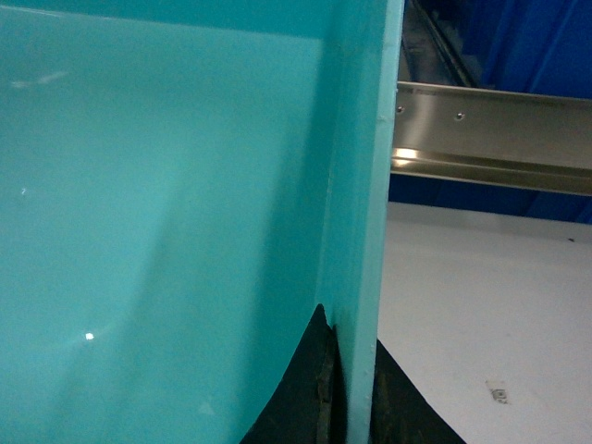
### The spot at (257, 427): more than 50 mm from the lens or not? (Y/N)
Y

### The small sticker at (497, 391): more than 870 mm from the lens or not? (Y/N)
N

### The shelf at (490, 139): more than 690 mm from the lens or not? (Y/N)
N

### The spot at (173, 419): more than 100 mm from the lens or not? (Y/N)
Y

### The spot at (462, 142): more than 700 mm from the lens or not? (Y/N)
N

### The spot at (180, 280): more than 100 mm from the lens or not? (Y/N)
Y

